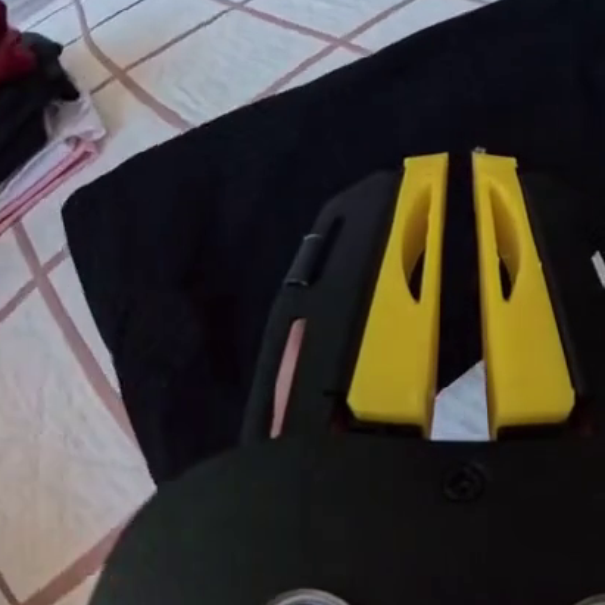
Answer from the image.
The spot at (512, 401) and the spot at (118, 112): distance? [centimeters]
49
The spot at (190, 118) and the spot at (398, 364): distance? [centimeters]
39
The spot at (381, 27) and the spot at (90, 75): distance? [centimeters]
40
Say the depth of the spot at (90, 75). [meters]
0.48
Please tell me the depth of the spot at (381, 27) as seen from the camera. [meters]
0.40
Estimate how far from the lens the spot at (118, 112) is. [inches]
17
